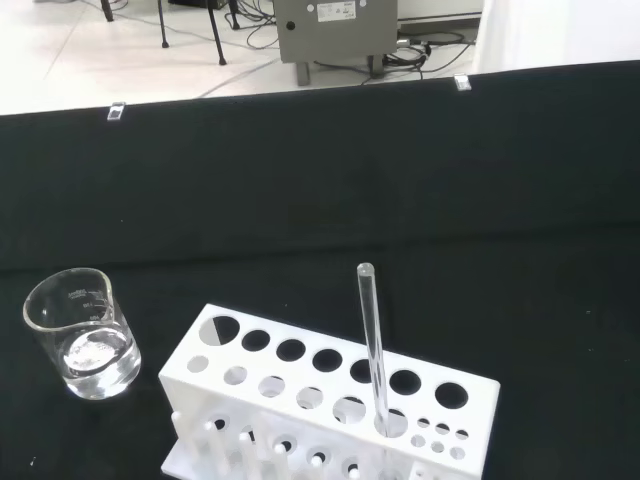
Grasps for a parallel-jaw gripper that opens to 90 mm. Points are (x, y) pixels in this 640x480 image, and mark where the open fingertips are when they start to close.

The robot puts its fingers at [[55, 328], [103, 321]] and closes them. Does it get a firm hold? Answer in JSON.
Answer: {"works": false, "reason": "too_narrow"}

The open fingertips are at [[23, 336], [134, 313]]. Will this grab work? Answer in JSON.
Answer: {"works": true}

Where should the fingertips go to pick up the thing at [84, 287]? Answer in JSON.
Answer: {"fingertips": [[23, 347], [130, 295]]}

